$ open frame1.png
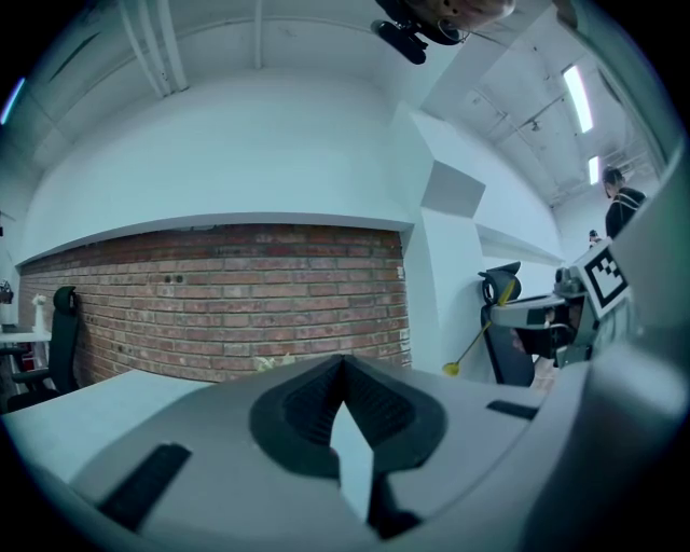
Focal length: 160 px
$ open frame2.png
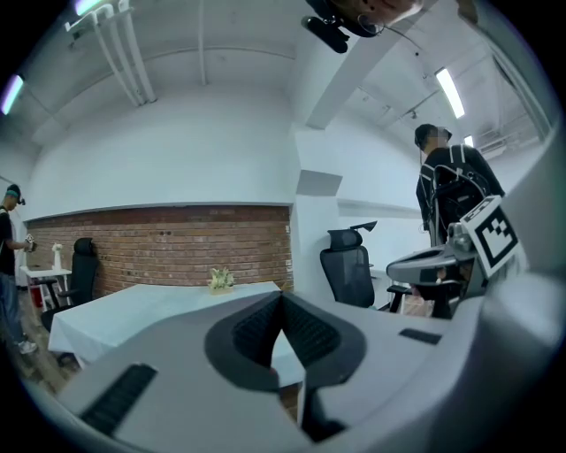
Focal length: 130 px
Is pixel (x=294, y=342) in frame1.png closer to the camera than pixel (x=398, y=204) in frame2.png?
yes

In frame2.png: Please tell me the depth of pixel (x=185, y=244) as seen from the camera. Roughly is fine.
94cm

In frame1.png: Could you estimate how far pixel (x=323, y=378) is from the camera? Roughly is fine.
8cm

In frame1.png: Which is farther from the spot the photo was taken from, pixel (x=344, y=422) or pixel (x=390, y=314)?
pixel (x=390, y=314)

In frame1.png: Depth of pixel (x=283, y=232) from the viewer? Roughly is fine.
68cm

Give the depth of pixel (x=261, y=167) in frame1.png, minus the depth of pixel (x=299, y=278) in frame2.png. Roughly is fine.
-48cm

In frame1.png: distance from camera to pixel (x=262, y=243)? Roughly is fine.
65cm

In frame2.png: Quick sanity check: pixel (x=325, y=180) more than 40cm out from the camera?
yes

